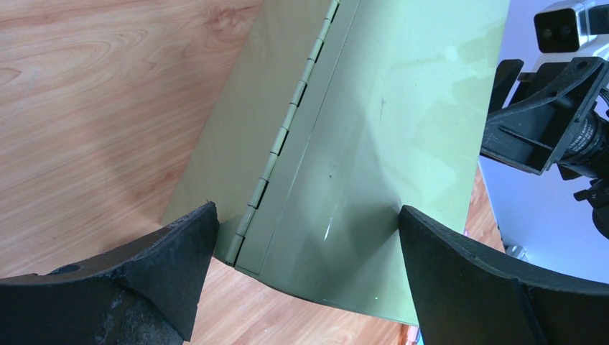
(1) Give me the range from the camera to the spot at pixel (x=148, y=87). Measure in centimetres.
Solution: 26.2 cm
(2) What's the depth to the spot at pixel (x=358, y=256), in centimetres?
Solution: 13.3 cm
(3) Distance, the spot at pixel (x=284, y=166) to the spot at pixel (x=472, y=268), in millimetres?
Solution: 77 mm
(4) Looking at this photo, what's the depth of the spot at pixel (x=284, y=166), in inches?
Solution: 5.1 in
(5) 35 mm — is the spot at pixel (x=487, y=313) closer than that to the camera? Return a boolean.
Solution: false
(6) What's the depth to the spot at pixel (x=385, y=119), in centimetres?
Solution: 14.2 cm
